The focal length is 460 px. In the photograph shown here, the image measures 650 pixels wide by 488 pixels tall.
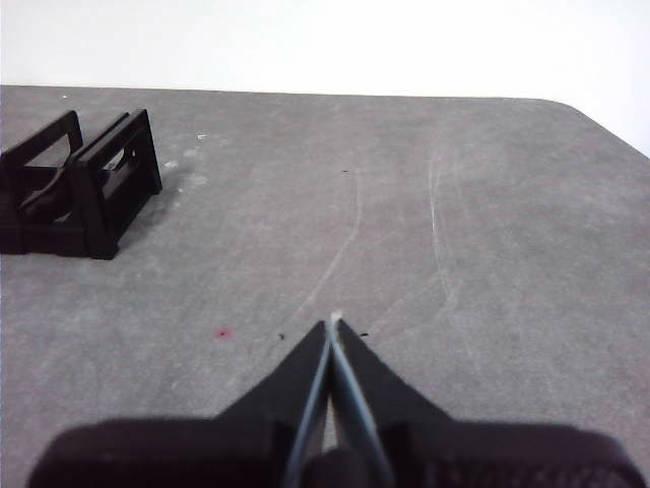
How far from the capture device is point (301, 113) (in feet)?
2.092

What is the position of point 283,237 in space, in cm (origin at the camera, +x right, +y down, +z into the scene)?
(-4.1, -0.4, 37.8)

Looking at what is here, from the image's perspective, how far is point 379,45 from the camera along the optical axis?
66.5 cm

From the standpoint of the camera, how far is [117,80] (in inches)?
27.17

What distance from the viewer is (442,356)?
27.8 centimetres

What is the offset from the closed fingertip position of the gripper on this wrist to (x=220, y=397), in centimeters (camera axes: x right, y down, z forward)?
(-6.1, 5.8, 11.5)

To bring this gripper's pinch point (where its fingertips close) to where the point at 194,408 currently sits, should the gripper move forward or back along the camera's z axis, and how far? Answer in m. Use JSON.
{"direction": "forward", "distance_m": 0.108}

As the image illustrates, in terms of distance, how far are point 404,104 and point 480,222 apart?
33.8 cm

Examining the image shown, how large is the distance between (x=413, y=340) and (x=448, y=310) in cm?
3.9

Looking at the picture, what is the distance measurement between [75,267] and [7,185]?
7.3 cm

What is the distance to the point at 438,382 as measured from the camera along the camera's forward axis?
261 millimetres

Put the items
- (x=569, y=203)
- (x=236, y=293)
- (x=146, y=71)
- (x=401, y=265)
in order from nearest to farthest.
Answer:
(x=236, y=293) → (x=401, y=265) → (x=569, y=203) → (x=146, y=71)

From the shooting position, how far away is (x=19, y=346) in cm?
27.1

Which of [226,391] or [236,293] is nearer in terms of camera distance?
[226,391]

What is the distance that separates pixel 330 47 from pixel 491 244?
1.396 feet

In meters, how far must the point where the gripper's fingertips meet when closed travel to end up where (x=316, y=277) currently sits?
0.203

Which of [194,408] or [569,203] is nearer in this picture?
[194,408]

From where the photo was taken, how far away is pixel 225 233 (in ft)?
1.245

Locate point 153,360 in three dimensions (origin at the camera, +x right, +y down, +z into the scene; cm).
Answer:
(-10.4, 6.8, 26.6)

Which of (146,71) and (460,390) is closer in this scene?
(460,390)

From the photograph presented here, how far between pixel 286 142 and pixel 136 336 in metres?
0.324

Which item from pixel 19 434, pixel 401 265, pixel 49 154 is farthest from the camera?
pixel 49 154

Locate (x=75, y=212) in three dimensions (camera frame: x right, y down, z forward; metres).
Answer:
(-0.187, -0.021, 0.334)

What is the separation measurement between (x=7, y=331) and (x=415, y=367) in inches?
9.77

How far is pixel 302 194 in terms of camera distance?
17.33 inches

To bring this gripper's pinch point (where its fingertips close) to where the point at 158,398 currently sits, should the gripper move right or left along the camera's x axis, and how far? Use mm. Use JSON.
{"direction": "left", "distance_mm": 93}

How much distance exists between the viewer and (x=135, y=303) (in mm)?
306
